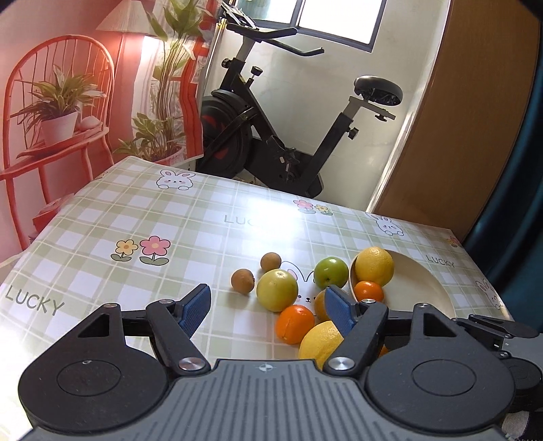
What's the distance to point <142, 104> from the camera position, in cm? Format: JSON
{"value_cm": 81.1}
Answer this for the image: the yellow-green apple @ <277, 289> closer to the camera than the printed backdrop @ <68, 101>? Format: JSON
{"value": true}
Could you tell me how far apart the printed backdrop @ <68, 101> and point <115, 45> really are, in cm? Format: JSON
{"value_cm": 23.1}
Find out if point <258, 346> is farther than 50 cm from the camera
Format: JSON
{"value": false}
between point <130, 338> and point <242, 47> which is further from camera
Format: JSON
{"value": "point <242, 47>"}
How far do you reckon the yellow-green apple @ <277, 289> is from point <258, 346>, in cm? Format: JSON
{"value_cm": 6.2}
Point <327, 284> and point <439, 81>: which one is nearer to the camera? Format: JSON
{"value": "point <327, 284>"}
